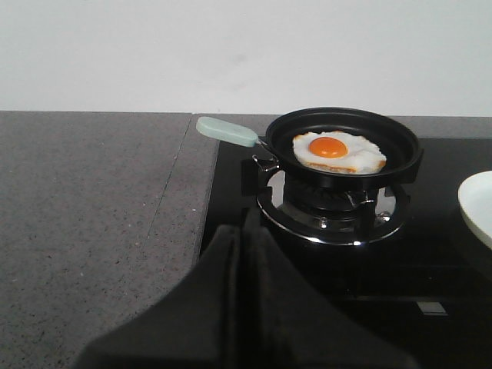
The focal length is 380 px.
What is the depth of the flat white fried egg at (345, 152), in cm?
41.4
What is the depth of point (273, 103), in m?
0.698
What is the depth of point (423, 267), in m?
0.374
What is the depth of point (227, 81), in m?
0.677
